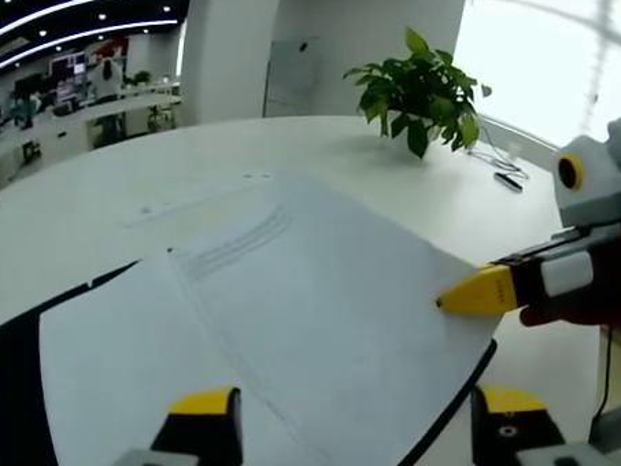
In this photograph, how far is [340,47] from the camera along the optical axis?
256.6 centimetres

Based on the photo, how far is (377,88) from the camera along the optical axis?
2.363 ft

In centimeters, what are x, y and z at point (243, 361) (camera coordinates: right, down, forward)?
(-5.3, 9.3, 19.7)

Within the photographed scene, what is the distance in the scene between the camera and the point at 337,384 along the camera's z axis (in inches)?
7.23

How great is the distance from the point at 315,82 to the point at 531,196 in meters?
2.791

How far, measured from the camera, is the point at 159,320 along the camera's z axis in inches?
8.75

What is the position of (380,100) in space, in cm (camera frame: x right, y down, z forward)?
(17.5, -36.1, 70.8)

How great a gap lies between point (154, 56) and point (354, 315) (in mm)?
7652

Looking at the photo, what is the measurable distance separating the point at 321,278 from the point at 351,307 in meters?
0.046

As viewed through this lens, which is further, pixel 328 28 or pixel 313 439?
pixel 328 28

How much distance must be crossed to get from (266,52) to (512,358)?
3.108 m

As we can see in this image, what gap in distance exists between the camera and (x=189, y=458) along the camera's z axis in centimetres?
5.3

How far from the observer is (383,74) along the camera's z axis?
2.428ft

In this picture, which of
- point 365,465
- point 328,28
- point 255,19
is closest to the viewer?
point 365,465

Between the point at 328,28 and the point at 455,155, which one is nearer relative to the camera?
the point at 455,155

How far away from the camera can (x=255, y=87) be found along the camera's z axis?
2.676 metres

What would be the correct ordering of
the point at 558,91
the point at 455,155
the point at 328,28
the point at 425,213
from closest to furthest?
the point at 425,213
the point at 455,155
the point at 558,91
the point at 328,28

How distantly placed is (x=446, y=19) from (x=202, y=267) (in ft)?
8.801

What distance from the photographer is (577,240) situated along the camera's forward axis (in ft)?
0.410

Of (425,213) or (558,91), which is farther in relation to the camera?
(558,91)

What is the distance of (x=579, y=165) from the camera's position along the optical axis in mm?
129

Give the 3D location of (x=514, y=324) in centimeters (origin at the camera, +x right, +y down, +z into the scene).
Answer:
(22.4, 9.9, 25.1)

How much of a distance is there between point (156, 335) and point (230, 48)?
2.812m
